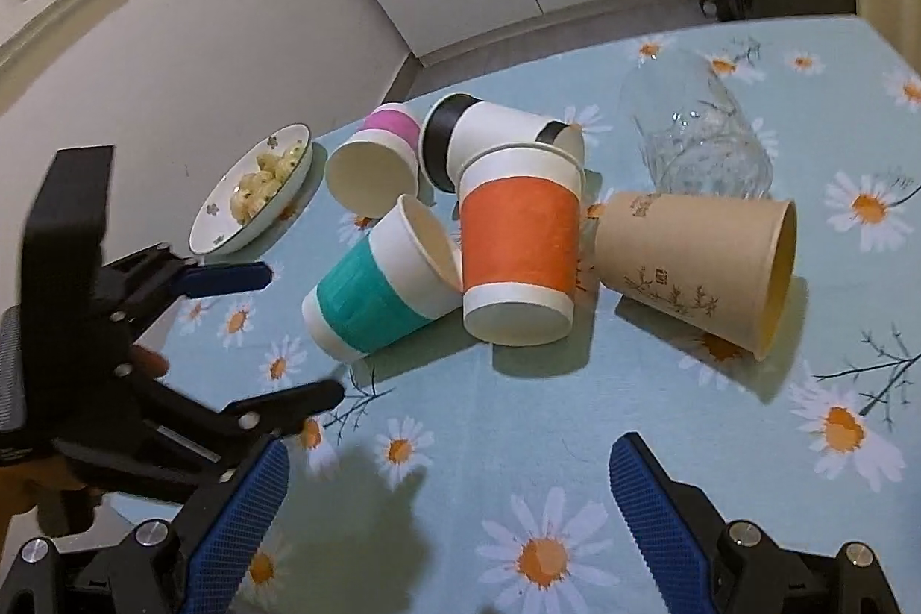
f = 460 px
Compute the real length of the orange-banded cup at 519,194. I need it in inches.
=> close to 4.2 inches
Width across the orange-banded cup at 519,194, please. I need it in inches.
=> 2.3 inches
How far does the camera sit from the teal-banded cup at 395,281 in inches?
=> Looks like 9.5 inches.
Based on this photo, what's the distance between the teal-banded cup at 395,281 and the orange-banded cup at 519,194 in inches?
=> Looks like 3.1 inches.
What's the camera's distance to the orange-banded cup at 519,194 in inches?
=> It's about 8.7 inches away.
